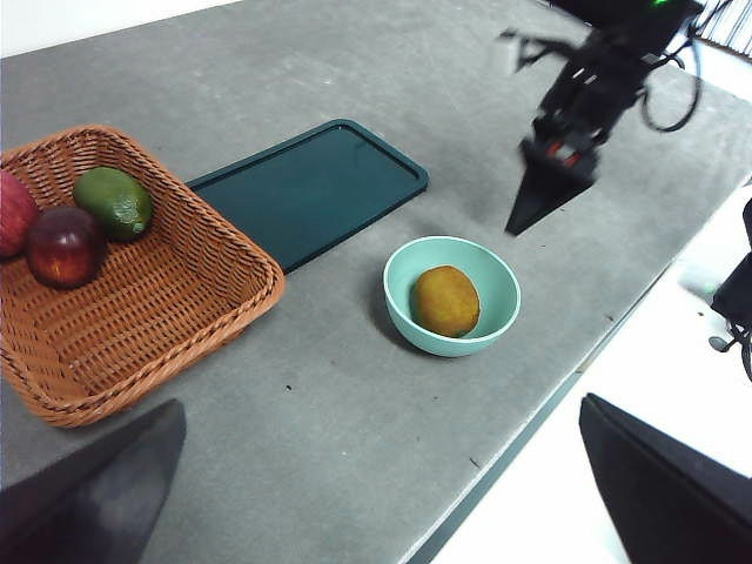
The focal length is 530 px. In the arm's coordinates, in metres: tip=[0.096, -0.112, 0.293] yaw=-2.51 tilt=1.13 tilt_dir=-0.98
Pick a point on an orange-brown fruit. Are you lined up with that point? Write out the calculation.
Orange-brown fruit: pixel (447, 300)
Going straight down, the gripper lands: below the image
Error right in the image ≈ 0.075 m
Error up in the image ≈ 0.249 m
Image right, in the arm's axes = (cos(yaw), sin(yaw)) = (cos(-2.51), sin(-2.51)) = (-0.807, -0.590)
Image up, in the arm's axes = (-sin(yaw), cos(yaw)) = (0.590, -0.807)
Move = error right × image right + error up × image up = 0.075 × (-0.807, -0.590) + 0.249 × (0.590, -0.807) = (0.086, -0.245) m
Goal = tip + move = (0.096, -0.112) + (0.086, -0.245) = (0.182, -0.357) m
Distance to move = √(0.086² + (-0.245)²) = 0.260 m
Lined up (within 0.02 m)? 0.260 ≥ 0.02, so no
